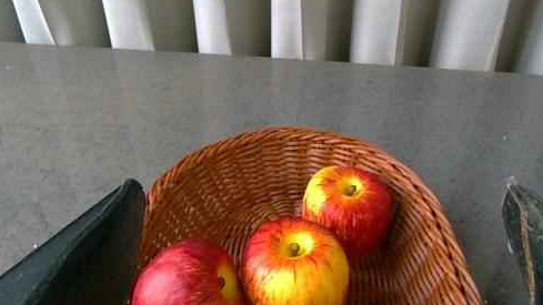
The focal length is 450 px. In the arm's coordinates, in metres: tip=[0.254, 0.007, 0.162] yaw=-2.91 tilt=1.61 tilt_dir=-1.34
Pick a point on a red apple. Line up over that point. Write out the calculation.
Red apple: pixel (187, 298)
Spot straight below the gripper: below the picture
Gap right in the picture ~ -0.057 m
Gap up in the picture ~ 0.089 m
Picture right, in the arm's axes = (cos(yaw), sin(yaw)) = (cos(-2.91), sin(-2.91)) = (-0.973, -0.230)
Picture up, in the arm's axes = (-sin(yaw), cos(yaw)) = (0.230, -0.973)
Move = gap right * picture right + gap up * picture up = -0.057 * (-0.973, -0.230) + 0.089 * (0.230, -0.973) = (0.076, -0.073) m
Target = tip + move = (0.254, 0.007) + (0.076, -0.073) = (0.330, -0.066) m
Length of the move = sqrt(0.076**2 + (-0.073)**2) = 0.105 m
Already lined up (within 0.02 m)? 0.105 >= 0.02, so no
